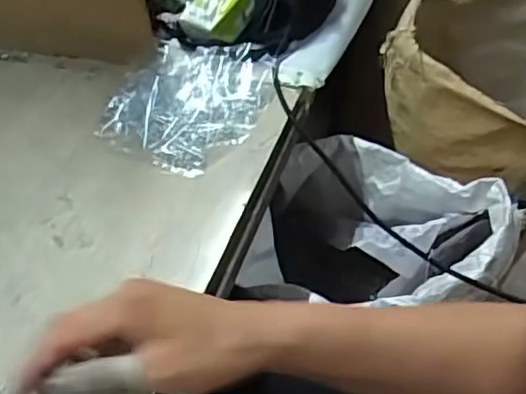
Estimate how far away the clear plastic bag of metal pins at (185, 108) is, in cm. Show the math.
Edges: (248, 46), (169, 172)
Physical size: about 14.7 cm
Size in pixels = sqrt((248 - 169)^2 + (172 - 46)^2) = 149 px
Focal length: about 620 px
Distance from the camera = focal length * physical size / size in pixels = 620 * 14.7 / 149 = 61.2 cm
